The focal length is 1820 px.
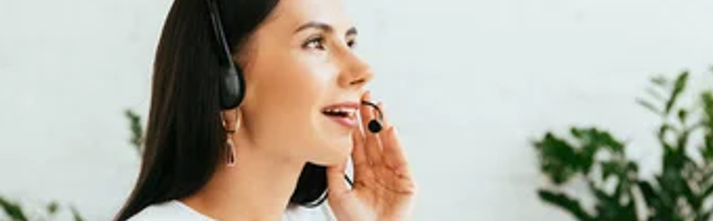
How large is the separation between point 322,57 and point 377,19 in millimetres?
2575

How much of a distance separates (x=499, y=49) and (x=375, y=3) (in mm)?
293

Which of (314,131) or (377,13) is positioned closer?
(314,131)

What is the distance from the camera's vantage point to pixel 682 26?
4.02m

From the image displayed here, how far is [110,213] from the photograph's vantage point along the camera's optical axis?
13.2 feet

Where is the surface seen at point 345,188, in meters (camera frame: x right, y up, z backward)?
(-0.01, -0.07, -1.52)

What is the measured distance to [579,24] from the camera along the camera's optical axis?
401 centimetres

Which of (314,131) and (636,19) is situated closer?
(314,131)

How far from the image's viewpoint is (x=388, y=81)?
400 cm

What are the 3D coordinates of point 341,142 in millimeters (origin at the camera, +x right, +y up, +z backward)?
(-12, -25, -1420)

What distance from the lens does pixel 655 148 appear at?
158 inches

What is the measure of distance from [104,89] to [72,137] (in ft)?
0.42

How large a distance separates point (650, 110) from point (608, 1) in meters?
0.26

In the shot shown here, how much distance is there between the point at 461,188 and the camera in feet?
13.2

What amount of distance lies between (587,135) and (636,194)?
28 centimetres

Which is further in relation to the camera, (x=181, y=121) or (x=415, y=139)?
(x=415, y=139)

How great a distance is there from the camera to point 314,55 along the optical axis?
141cm

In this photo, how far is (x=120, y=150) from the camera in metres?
3.98

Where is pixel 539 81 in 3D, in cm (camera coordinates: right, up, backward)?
(40, 6, -400)

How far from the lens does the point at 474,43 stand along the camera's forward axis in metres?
4.01

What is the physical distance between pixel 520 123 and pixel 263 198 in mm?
2637
